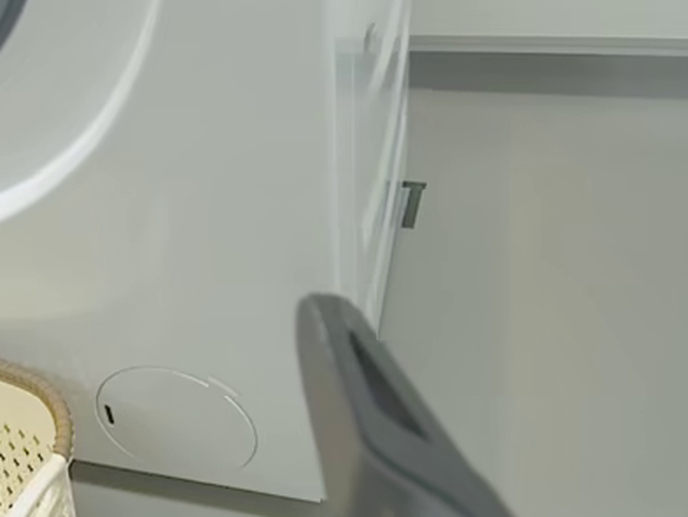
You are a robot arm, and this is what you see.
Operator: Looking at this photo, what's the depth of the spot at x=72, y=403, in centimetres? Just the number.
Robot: 54.7
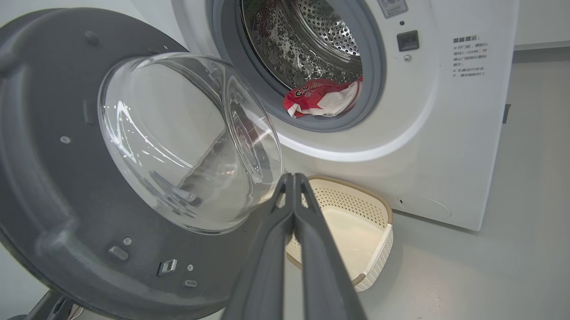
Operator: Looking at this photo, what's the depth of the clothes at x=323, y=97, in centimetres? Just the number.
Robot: 45.2
